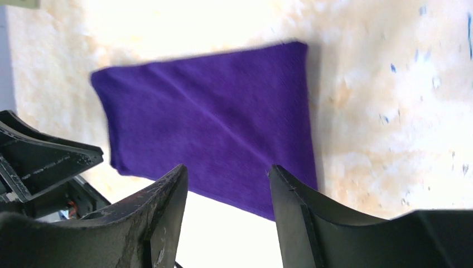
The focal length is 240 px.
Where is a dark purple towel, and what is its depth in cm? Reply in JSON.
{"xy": [209, 111], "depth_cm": 23.4}
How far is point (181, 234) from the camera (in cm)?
31.3
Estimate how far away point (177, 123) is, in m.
0.267
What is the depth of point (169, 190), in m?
0.105
